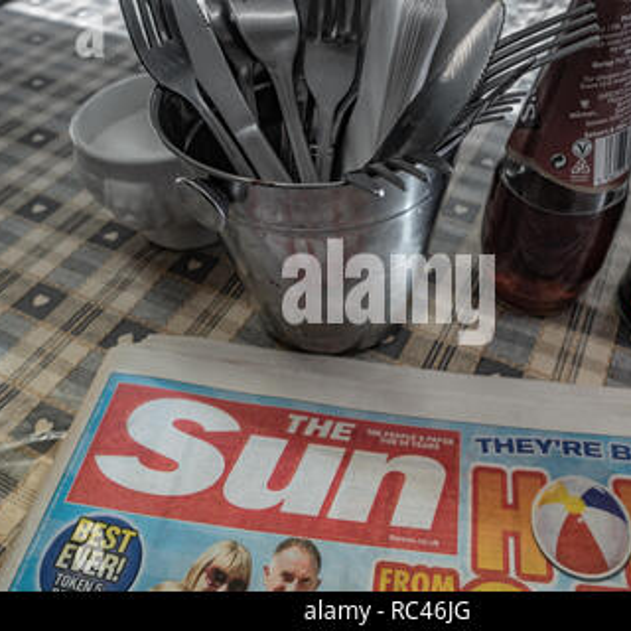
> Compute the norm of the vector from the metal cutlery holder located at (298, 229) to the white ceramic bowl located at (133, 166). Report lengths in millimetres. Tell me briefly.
It comes to 101mm.
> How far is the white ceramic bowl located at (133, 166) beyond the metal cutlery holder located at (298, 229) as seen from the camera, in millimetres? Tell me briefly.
Roughly 52mm.
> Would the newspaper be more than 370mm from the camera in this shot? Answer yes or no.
no
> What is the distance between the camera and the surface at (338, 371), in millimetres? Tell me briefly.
Approximately 308mm.
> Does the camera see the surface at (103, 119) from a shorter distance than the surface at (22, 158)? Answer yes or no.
yes
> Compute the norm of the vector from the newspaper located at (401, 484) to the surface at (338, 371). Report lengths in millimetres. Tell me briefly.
Approximately 60mm.
